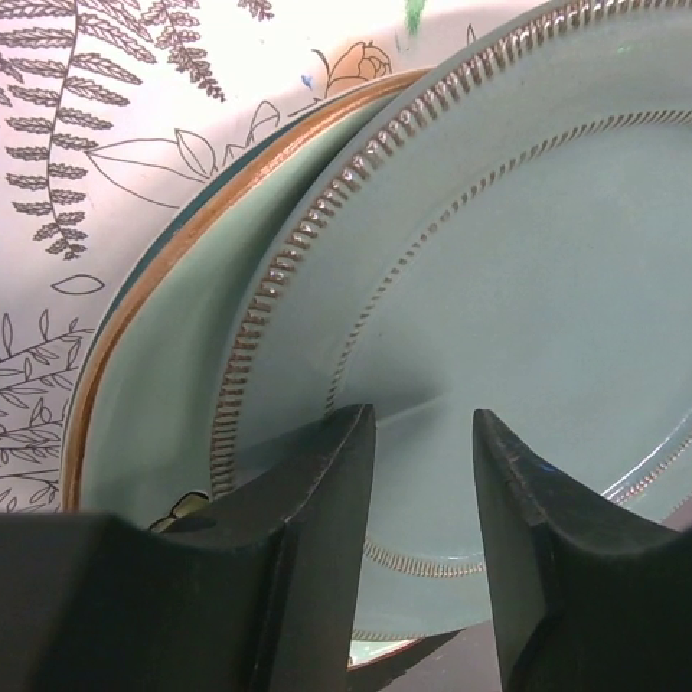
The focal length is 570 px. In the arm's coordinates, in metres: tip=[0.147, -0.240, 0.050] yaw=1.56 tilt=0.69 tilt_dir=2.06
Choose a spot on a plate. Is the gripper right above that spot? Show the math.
Plate: at (554, 241)
Spot straight below the gripper: (400, 401)
Error right in the image ≈ 0.043 m
Error up in the image ≈ 0.039 m
Image right, in the arm's axes = (cos(yaw), sin(yaw)) = (cos(1.56), sin(1.56)) = (0.011, 1.000)
Image up, in the arm's axes = (-sin(yaw), cos(yaw)) = (-1.000, 0.011)
Move = error right · image right + error up · image up = 0.043 · (0.011, 1.000) + 0.039 · (-1.000, 0.011) = (-0.039, 0.043) m
New position = tip + move = (0.147, -0.240) + (-0.039, 0.043) = (0.108, -0.197) m
Length of the move = √((-0.039)² + 0.043²) = 0.058 m
Lined up (within 0.02 m)? 0.058 ≥ 0.02, so no
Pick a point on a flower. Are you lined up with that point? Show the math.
Flower: at (365, 64)
Spot straight below the gripper: (400, 401)
Error right in the image ≈ 0.007 m (measured in the arm's xy plane; from this camera angle, the point appears left of the landing spot)
Error up in the image ≈ 0.081 m
Image right, in the arm's axes = (cos(yaw), sin(yaw)) = (cos(1.56), sin(1.56)) = (0.011, 1.000)
Image up, in the arm's axes = (-sin(yaw), cos(yaw)) = (-1.000, 0.011)
Move = error right · image right + error up · image up = 0.007 · (0.011, 1.000) + 0.081 · (-1.000, 0.011) = (-0.081, 0.008) m
New position = tip + move = (0.147, -0.240) + (-0.081, 0.008) = (0.066, -0.232) m
Length of the move = √((-0.081)² + 0.008²) = 0.081 m
Lined up (within 0.02 m)? 0.081 ≥ 0.02, so no
